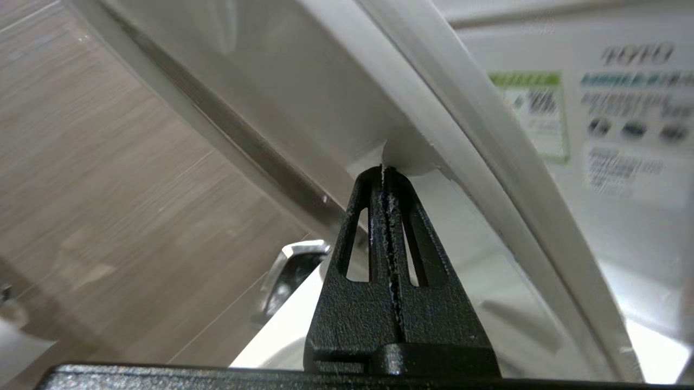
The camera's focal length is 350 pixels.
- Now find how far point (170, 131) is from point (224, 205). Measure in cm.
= 19.1
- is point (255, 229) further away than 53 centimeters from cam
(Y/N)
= Y
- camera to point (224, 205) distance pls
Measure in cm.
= 77.1
